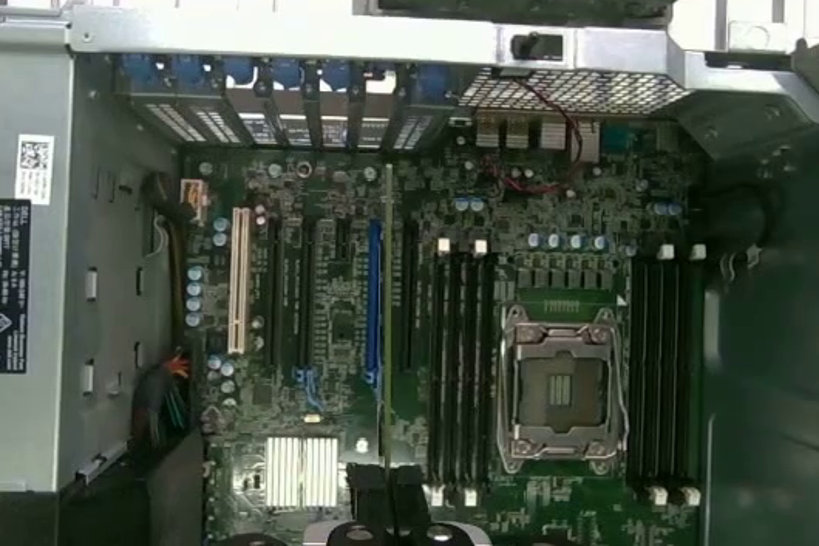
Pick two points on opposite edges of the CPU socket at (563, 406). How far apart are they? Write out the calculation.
Physical size ≈ 8.2 cm
Edge pixels: (563, 324), (563, 458)
Size in the image = 458 - 324 = 134 px
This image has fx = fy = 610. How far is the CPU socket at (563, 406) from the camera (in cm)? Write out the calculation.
Distance = focal length * physical size / size in the image = 610 * 8.2 / 134 = 37.3 cm
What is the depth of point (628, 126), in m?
0.363
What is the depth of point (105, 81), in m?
0.254
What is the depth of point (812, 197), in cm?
29.4
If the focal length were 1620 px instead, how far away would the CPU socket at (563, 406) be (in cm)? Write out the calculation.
Distance = focal length * physical size / size in the image = 1620 * 8.2 / 134 = 99.1 cm
